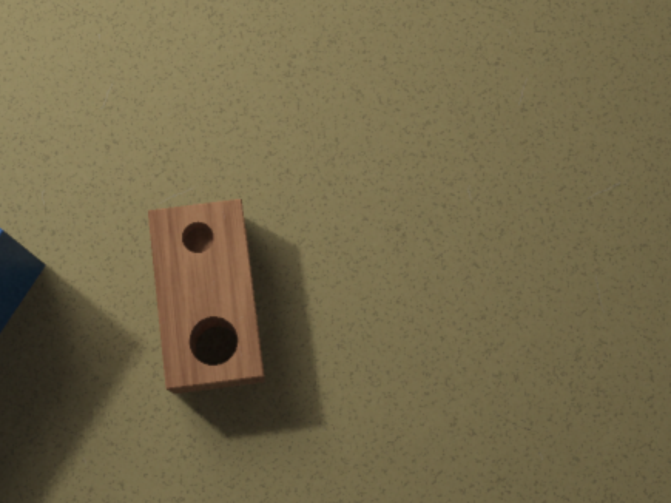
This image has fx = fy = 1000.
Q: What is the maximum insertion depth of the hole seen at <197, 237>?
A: approximately 0.010 m
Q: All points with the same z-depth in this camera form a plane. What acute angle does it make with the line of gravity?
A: approximately 79°
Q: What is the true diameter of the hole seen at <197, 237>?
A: approximately 0.012 m
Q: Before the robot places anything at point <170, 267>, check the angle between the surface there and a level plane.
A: approximately 0°
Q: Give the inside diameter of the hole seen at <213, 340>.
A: approximately 0.017 m
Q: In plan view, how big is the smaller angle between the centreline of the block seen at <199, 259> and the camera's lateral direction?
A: approximately 82°
